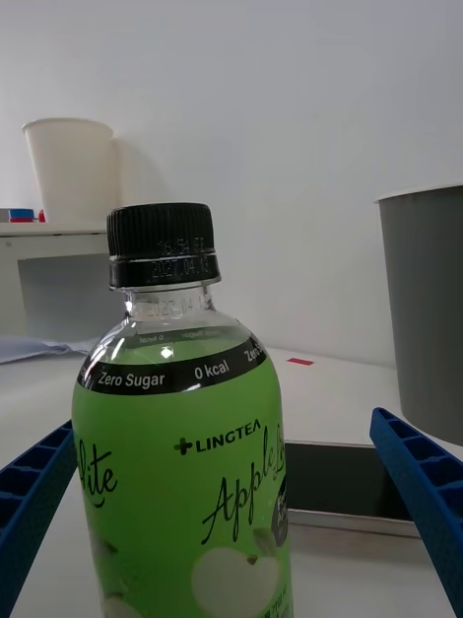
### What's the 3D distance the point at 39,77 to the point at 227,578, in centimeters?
About 133.4 cm.

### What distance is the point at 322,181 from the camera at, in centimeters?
About 58.2 cm.

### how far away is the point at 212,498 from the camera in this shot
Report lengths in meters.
About 0.094 m.

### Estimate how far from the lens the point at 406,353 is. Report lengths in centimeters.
About 38.2 cm.

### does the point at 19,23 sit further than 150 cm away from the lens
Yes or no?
No.

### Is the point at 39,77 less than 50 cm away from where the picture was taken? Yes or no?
No.

